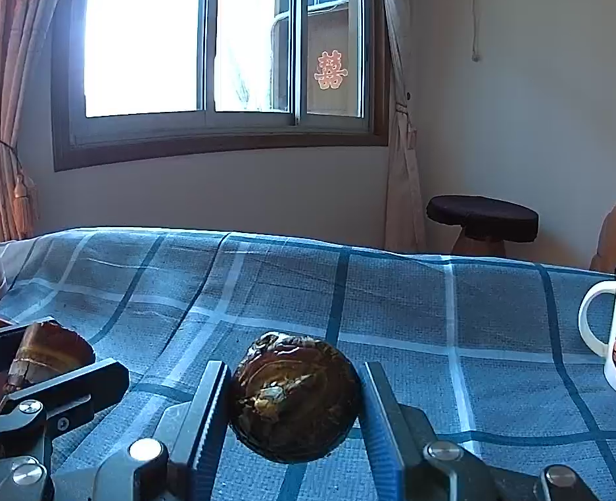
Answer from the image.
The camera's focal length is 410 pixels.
Operator: What's the depth to the round dark brown fruit @ (294,397)? Use a full sentence.
Robot: The distance between the lens and the round dark brown fruit @ (294,397) is 0.10 metres.
Operator: What depth would a depth sensor at the camera report for the surface at (607,72)? Use a full sentence.
Robot: The surface at (607,72) appears at a camera distance of 1.60 metres.
Operator: Say the depth of the surface at (468,103). Use a full sentence.
Robot: As far as I can tell, the surface at (468,103) is 2.21 metres from the camera.
Operator: Which has the larger depth value, the surface at (300,188) or the surface at (154,142)? Use a full sentence.
Robot: Between the surface at (300,188) and the surface at (154,142), the one lying at greater depth is the surface at (300,188).
Operator: Distance between the surface at (607,72) and the round dark brown fruit @ (294,397) please
Use a full sentence.
Robot: The direct distance between the surface at (607,72) and the round dark brown fruit @ (294,397) works out to 2.45 metres.
Operator: Distance from the surface at (1,395) to the surface at (451,124)? Use a full sentence.
Robot: As the crow flies, the surface at (451,124) to the surface at (1,395) is 2.55 metres.
Operator: distance between the surface at (194,150) and the surface at (300,188)? Use a full sentence.
Robot: The direct distance between the surface at (194,150) and the surface at (300,188) works out to 0.61 metres.
Operator: Could you estimate how far the surface at (1,395) is from the camera? Use a full sentence.
Robot: The estimated depth of the surface at (1,395) from the camera is 0.18 metres.
